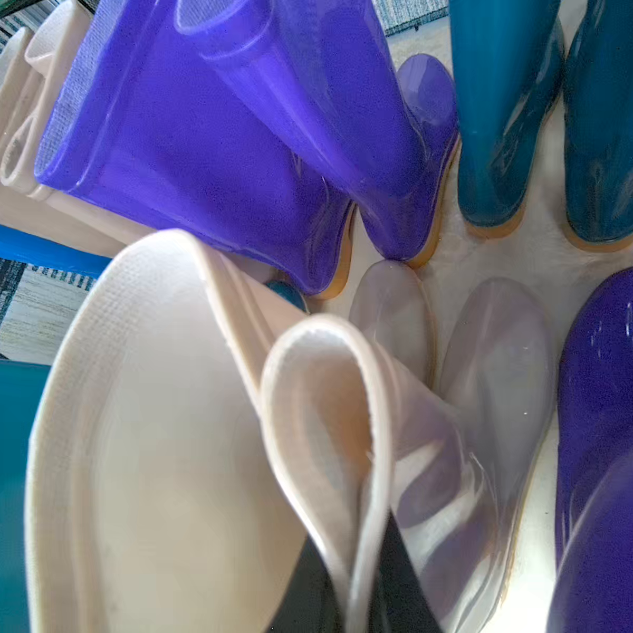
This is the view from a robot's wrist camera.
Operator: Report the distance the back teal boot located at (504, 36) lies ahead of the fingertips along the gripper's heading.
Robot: about 13.3 cm
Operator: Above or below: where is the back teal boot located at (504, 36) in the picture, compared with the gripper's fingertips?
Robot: above
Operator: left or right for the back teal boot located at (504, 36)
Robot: right
